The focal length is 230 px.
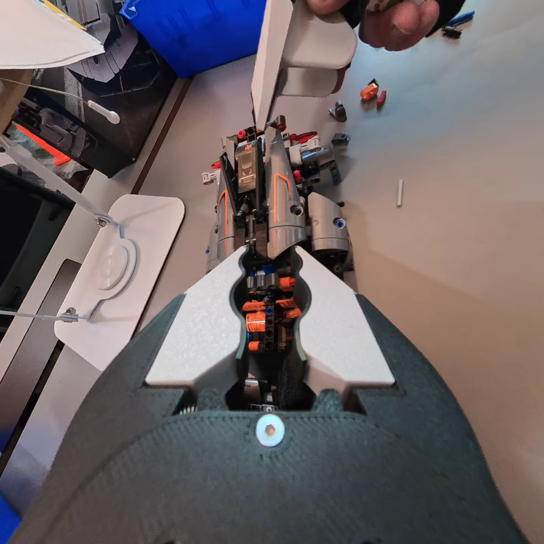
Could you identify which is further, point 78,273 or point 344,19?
point 78,273

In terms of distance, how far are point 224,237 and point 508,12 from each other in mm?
312

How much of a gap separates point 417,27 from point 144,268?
329 millimetres

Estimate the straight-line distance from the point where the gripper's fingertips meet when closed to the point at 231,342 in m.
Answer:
0.088

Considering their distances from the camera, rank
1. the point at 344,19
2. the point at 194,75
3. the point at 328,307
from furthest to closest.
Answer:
1. the point at 194,75
2. the point at 344,19
3. the point at 328,307

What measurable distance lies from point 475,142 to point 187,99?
15.91 inches

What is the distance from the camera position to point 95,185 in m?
0.419

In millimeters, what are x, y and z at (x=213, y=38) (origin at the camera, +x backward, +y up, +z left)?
(-327, 334, 84)

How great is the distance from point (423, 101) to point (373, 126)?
44mm

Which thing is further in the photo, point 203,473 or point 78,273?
point 78,273

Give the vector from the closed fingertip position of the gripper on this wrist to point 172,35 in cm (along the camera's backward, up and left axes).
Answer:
(-18.3, 33.1, 14.5)

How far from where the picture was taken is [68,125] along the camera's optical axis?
319 mm

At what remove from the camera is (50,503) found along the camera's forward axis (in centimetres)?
4.3

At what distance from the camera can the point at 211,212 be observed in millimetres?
272

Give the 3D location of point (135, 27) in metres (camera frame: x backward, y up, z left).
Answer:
(-0.336, 0.360, 0.200)

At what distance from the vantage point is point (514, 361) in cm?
13.1

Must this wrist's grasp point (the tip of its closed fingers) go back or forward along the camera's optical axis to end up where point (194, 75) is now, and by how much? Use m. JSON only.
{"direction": "forward", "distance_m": 0.240}

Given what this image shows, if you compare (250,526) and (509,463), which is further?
(509,463)

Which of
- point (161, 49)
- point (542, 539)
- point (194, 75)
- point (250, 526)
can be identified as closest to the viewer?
point (250, 526)

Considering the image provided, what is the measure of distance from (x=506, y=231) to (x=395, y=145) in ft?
0.359

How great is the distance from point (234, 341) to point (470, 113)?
25.4cm

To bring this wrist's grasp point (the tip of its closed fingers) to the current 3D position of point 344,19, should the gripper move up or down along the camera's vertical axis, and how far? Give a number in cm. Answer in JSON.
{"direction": "up", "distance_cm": 14.1}

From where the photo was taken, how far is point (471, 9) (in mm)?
213

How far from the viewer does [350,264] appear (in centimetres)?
17.3

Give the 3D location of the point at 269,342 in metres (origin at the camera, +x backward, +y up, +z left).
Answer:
(-0.154, -0.047, 0.002)

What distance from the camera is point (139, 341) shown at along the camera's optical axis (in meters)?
0.074

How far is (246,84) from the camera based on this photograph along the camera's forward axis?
1.054ft
